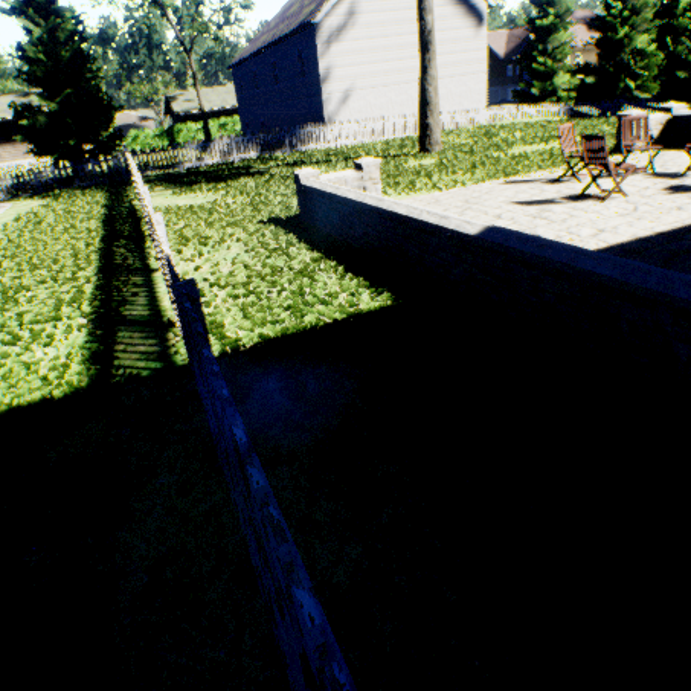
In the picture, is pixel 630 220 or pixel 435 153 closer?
pixel 630 220

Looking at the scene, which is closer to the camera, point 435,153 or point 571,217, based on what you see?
point 571,217

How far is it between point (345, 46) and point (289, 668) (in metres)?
27.3

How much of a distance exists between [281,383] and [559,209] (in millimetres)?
6488

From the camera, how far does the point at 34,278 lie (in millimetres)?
8119

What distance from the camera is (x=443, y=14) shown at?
25061 mm

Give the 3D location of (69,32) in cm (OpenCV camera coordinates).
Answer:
(-1301, -1474, 2053)

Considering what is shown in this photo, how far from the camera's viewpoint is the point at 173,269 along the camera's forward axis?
3194mm

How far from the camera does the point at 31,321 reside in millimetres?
6248

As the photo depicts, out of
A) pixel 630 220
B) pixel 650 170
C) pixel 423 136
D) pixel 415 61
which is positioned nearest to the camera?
pixel 630 220

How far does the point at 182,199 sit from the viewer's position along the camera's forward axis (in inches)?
577

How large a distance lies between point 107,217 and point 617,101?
29.0 metres

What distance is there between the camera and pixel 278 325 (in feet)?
17.3

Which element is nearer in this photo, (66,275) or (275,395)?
(275,395)

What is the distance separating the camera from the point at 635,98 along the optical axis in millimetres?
30892

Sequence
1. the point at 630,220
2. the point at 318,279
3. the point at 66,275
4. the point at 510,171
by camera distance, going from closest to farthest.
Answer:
the point at 318,279 → the point at 630,220 → the point at 66,275 → the point at 510,171

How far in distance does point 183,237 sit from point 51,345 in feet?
15.4

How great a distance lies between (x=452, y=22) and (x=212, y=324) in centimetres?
2725

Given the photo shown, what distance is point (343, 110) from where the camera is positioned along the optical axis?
2491cm

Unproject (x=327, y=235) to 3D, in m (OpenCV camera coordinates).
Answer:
(-0.36, -2.04, 8.83)

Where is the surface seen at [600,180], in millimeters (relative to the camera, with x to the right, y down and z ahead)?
(5172, -3418, 10228)

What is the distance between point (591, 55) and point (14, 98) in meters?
66.2

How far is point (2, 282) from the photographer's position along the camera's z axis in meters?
8.09
